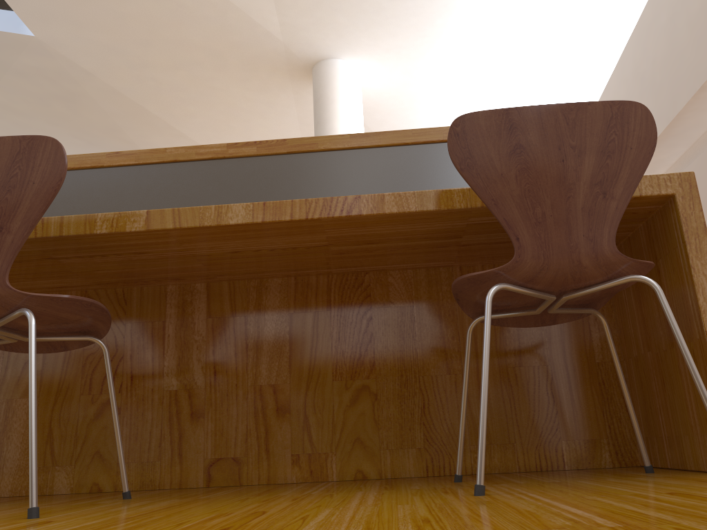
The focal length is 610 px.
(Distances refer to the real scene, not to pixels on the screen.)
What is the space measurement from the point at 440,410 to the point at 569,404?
34cm

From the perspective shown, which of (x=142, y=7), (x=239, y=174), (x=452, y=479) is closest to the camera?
(x=452, y=479)

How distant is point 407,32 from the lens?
190 inches

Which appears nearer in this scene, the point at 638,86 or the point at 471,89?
the point at 638,86

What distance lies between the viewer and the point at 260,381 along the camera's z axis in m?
1.68

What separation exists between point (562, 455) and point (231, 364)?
35.7 inches

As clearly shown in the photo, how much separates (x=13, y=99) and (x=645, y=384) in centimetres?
707

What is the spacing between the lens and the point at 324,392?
5.44 feet

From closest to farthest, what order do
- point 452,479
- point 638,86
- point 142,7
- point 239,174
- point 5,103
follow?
point 452,479
point 239,174
point 638,86
point 142,7
point 5,103

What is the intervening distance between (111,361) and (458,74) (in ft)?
14.4

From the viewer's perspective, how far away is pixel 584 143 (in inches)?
44.6

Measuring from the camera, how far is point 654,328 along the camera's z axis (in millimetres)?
1420

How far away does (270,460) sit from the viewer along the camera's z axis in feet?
5.30

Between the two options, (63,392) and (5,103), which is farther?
(5,103)

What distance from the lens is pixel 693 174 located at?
129 centimetres

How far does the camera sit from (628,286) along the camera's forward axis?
1204 millimetres

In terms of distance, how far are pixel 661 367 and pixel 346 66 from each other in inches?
172

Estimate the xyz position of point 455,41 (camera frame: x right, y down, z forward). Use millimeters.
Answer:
(813, -1788, 4886)

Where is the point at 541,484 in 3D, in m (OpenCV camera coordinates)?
(0.35, 0.41, 1.13)

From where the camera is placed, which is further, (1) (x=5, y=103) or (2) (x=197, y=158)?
(1) (x=5, y=103)

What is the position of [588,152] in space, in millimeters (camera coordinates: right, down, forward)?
(434, -207, 1131)

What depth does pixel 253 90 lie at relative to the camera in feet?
19.1

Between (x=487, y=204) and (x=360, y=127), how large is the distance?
4.16 meters
